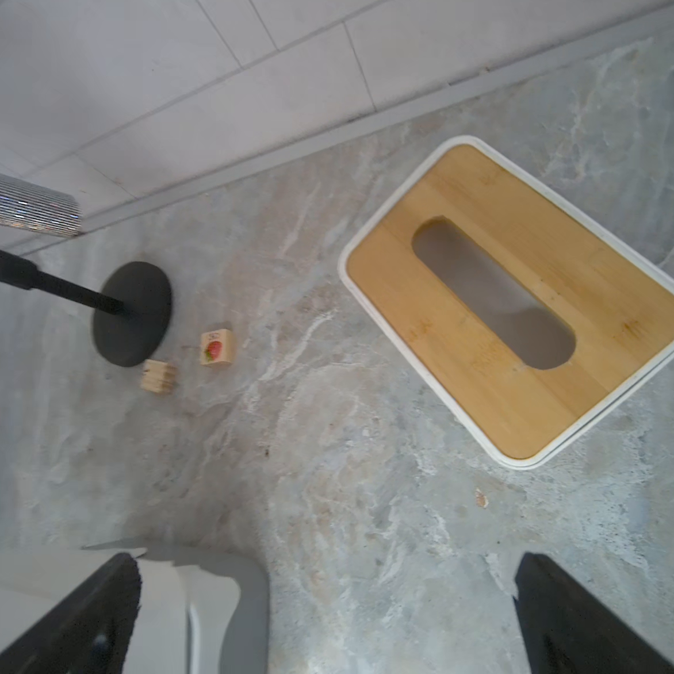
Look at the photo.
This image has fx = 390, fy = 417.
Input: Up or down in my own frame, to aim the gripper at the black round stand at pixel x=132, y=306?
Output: For pointing at the black round stand at pixel x=132, y=306, the required vertical shift in the end effector's frame is down.
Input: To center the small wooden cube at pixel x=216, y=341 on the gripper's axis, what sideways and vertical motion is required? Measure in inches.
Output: It's 4.4 inches to the left and 3.0 inches down.
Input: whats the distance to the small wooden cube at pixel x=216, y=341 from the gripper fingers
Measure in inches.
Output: 12.3 inches, roughly.
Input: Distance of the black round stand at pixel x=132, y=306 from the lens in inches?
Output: It's about 17.5 inches away.
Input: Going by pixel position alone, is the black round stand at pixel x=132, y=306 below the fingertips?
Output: No.
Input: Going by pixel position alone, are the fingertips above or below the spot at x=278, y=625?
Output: The fingertips appear above the spot at x=278, y=625 in the 2D image.
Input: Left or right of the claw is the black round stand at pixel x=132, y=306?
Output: Left, as far as I can tell.
